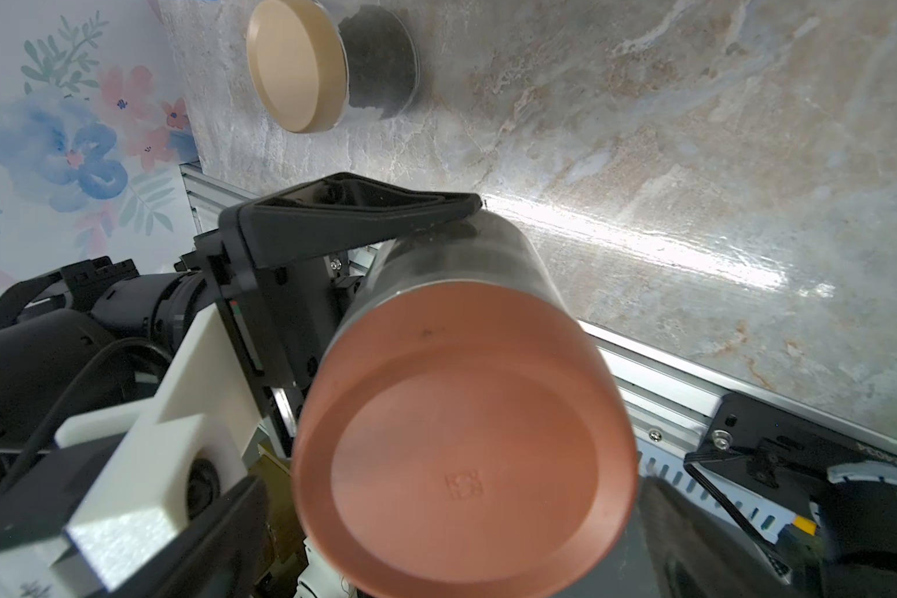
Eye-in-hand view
If horizontal pixel positions are counted from the image's left edge, is the jar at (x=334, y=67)'s value larger or smaller than the gripper's?
[A] larger [B] smaller
Answer:
B
When painting this scene from back to front, would the reddish-brown lid be painted before the jar?
[A] no [B] yes
Answer:
A
